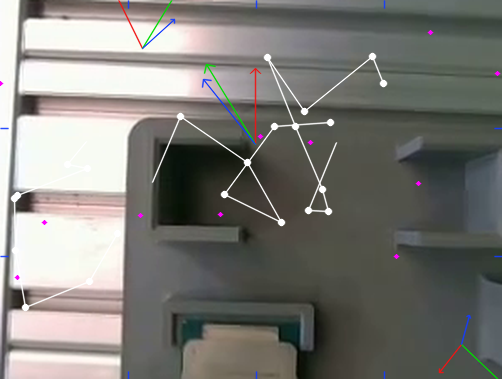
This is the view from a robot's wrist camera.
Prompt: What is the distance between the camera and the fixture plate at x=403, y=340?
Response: About 10.3 in

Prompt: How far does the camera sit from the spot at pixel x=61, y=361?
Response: About 10.7 in

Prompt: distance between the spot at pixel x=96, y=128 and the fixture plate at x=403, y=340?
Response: About 5.9 in

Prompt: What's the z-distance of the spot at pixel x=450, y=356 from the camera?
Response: About 10.3 in

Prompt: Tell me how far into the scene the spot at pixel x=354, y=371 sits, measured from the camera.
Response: About 10.3 in

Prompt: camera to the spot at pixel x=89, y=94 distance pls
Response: About 10.9 in

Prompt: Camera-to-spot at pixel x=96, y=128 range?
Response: About 10.9 in

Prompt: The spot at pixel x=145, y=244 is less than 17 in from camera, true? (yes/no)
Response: Yes

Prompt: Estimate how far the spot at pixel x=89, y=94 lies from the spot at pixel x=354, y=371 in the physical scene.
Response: About 6.1 in

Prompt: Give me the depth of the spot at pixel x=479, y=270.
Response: About 10.3 in

